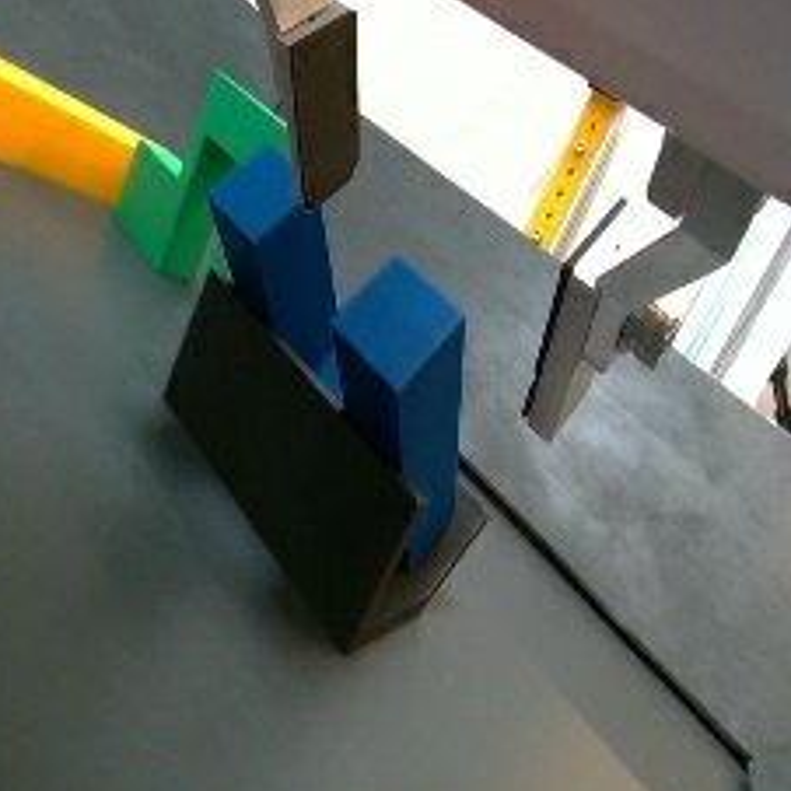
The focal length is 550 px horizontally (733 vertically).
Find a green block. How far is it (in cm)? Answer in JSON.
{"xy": [166, 208], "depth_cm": 34.2}
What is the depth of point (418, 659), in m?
0.207
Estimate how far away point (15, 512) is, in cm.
14.6
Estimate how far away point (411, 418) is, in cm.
16.9
